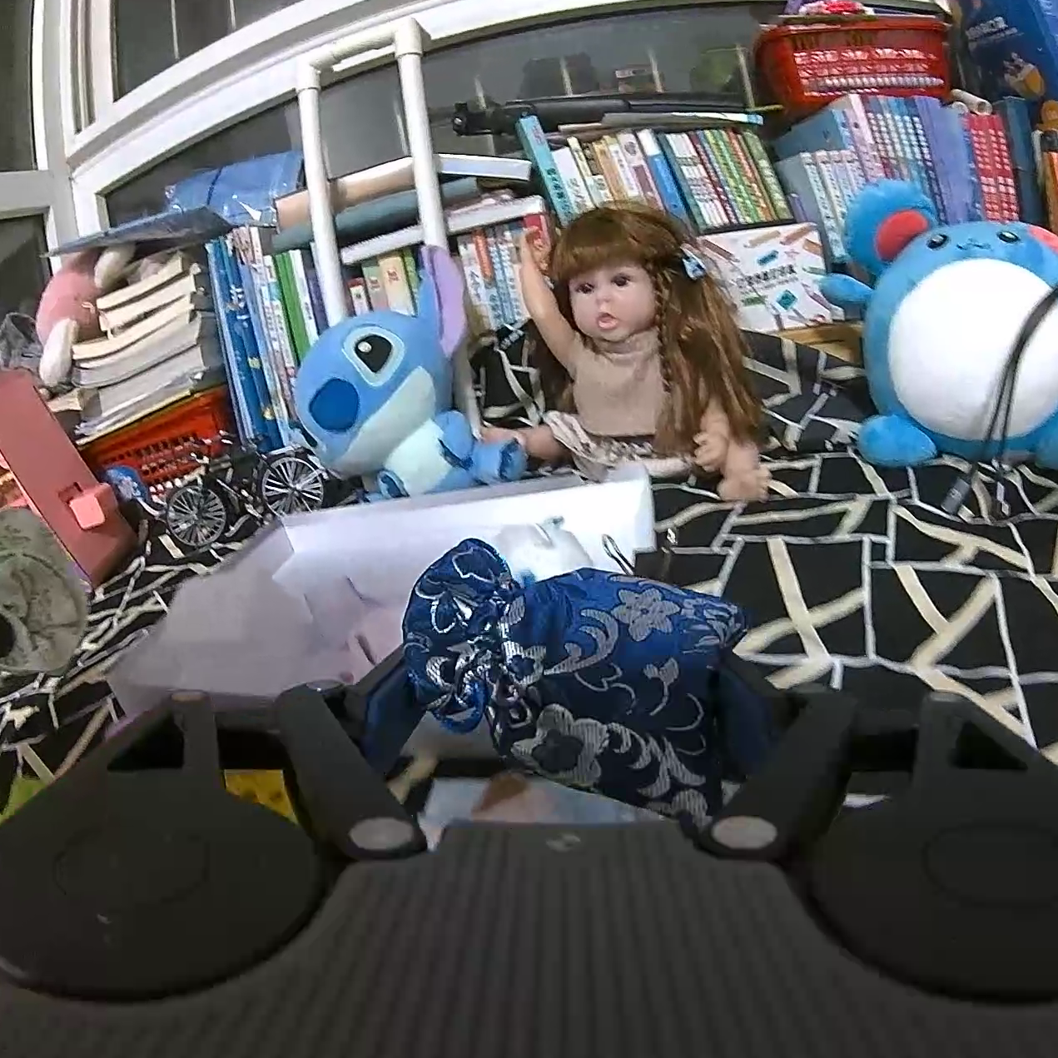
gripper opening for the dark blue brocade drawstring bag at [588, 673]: 7.5 cm
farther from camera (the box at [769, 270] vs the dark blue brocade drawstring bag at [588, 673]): the box
